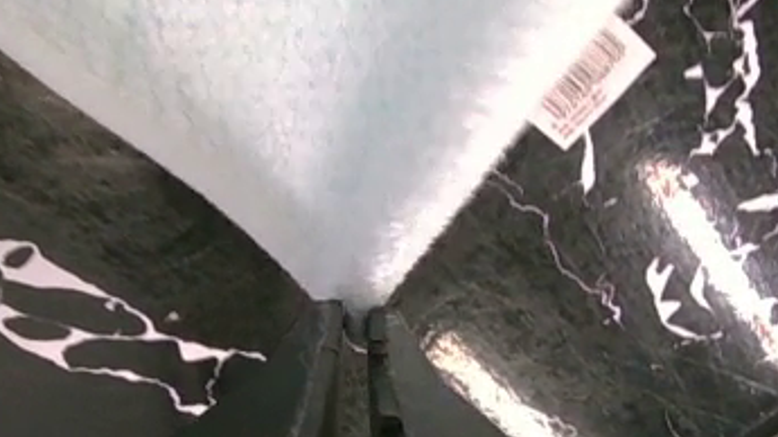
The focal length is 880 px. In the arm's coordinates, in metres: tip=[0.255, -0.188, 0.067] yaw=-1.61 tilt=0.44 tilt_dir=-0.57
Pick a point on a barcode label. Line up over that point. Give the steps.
Barcode label: pixel (589, 88)
Spot straight below the gripper: (333, 273)
Gap right in the image: about 0.067 m
Gap up in the image: about 0.019 m
Image right, in the arm's axes = (cos(yaw), sin(yaw)) = (cos(-1.61), sin(-1.61)) = (-0.039, -0.999)
Image up, in the arm's axes = (-sin(yaw), cos(yaw)) = (0.999, -0.039)
Move = gap right * image right + gap up * image up = 0.067 * (-0.039, -0.999) + 0.019 * (0.999, -0.039) = (0.016, -0.068) m
Target = tip + move = (0.255, -0.188) + (0.016, -0.068) = (0.271, -0.256) m
Length of the move = sqrt(0.016^2 + (-0.068)^2) = 0.070 m
Lined up already (within 0.02 m)? 0.070 >= 0.02, so no
